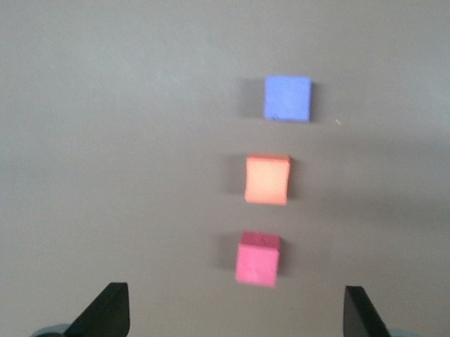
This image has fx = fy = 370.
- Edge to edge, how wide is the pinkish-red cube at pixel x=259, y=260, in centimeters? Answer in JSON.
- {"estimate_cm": 6.5}
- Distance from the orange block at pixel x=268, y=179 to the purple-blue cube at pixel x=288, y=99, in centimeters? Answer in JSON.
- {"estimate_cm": 11.8}
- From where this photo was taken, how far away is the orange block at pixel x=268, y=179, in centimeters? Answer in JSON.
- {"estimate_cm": 53.4}
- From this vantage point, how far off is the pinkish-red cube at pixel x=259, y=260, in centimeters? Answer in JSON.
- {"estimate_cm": 55.0}
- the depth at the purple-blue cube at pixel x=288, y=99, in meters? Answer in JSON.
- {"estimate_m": 0.504}
